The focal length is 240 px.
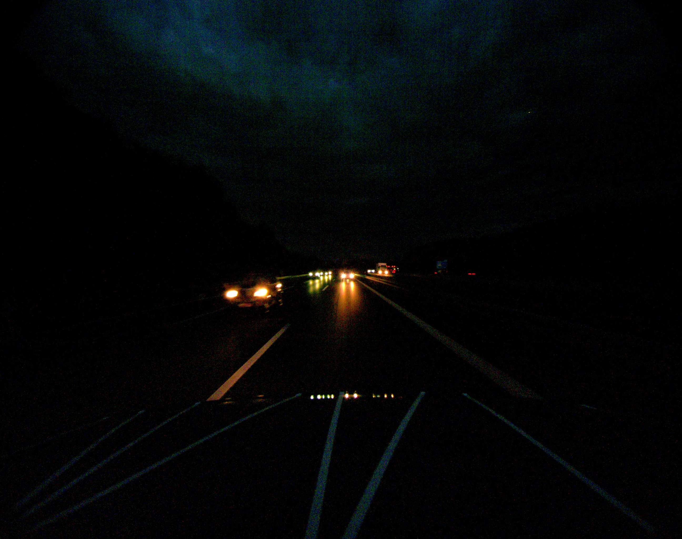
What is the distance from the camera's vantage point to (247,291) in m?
8.88

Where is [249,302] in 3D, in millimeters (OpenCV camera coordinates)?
(-3314, 1066, 8524)

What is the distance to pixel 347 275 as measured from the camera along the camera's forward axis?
39.6m

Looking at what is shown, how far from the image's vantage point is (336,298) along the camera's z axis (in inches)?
539

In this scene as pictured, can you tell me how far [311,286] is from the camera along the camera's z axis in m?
25.2

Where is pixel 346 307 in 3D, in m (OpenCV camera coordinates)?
(0.20, 1.54, 10.47)

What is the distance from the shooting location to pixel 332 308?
10.4 m

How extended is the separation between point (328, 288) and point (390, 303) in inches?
411

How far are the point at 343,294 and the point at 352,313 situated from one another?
6.76 meters

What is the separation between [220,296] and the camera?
17.1 m

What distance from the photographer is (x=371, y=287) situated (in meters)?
21.6

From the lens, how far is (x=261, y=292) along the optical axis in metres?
8.81

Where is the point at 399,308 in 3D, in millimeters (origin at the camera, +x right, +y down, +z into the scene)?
(2334, 1499, 9787)

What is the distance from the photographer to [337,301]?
12.6 m
